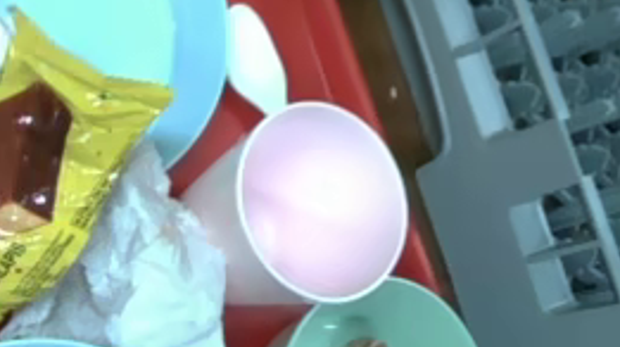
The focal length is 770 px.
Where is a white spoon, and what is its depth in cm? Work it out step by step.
Location: (255, 65)
Edge pixels: (257, 15), (257, 108)
Span in the image = 108 − 15 = 93 px
Real span ≈ 4.7 cm
Distance = focal length × real span ÷ span in the image = 770 × 4.7 ÷ 93 = 38.9 cm
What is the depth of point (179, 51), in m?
0.353
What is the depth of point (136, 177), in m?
0.275
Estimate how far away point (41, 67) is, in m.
0.242
